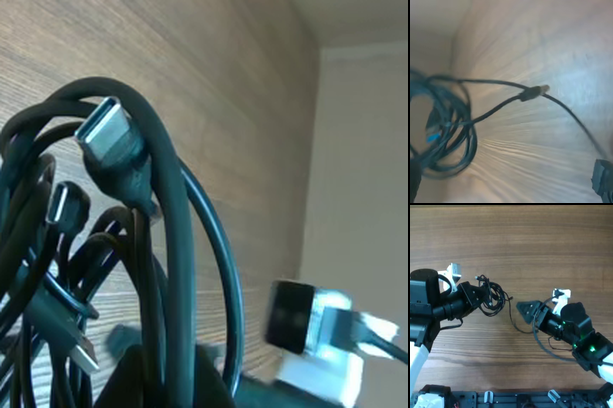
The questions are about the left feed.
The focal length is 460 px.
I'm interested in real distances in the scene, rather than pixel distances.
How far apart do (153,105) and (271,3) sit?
1.234 ft

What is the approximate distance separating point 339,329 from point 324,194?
0.737m

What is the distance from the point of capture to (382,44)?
3.147ft

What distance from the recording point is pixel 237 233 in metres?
0.683

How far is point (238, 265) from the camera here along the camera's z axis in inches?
27.38

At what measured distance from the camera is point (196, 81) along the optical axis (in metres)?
0.550

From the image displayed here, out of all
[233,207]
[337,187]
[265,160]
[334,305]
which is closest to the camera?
[334,305]

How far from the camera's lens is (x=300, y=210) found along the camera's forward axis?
0.954 meters

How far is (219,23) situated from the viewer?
23.26 inches

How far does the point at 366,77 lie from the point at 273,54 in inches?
11.81

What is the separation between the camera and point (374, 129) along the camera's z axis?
0.947m

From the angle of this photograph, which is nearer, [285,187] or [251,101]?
[251,101]

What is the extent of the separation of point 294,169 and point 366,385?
17.24 inches

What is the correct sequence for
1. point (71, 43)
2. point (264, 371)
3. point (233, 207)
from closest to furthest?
point (71, 43), point (233, 207), point (264, 371)

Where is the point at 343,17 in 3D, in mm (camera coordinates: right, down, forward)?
(259, -348, 877)

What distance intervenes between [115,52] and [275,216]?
0.480m

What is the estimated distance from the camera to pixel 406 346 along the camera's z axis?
34.47 inches

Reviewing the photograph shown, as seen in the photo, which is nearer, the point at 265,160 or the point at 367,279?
the point at 265,160

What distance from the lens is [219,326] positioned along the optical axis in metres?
0.639

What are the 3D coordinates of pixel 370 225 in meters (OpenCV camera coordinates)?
(0.325, 0.043, 0.928)

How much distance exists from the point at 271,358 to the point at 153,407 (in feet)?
2.706

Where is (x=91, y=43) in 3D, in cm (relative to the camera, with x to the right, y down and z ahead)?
(-9.8, -13.9, 38.9)

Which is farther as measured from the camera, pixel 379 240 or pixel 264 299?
pixel 379 240
